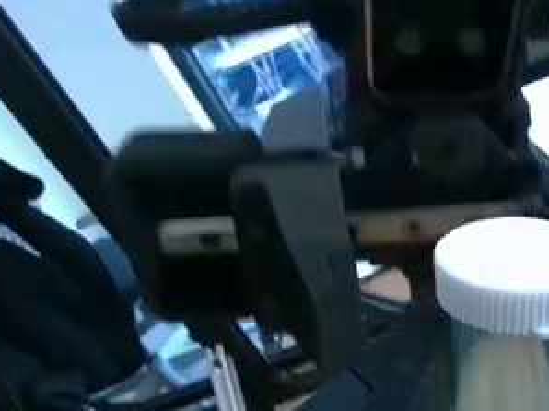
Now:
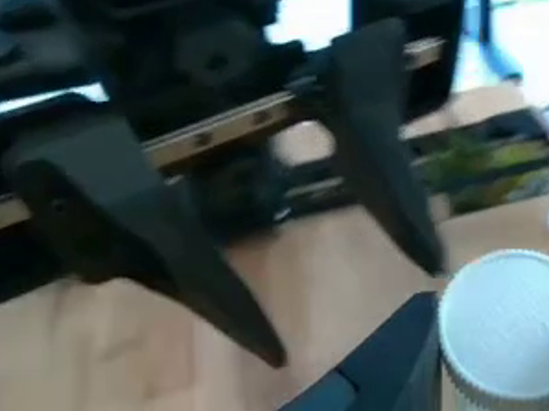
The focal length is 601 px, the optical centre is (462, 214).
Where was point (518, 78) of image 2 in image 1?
out of view
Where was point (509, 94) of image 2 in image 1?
out of view
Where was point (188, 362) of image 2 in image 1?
out of view
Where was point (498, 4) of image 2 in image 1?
out of view
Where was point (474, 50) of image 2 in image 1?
out of view
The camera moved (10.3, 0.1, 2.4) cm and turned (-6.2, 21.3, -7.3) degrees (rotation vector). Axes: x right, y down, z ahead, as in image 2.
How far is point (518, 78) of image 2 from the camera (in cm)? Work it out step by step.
Same point in image 1: out of view, so can't triangulate
Depth by eye ≈ 251.7 cm
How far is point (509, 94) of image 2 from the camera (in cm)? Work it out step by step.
Same point in image 1: out of view, so can't triangulate
Depth by eye ≈ 82.7 cm
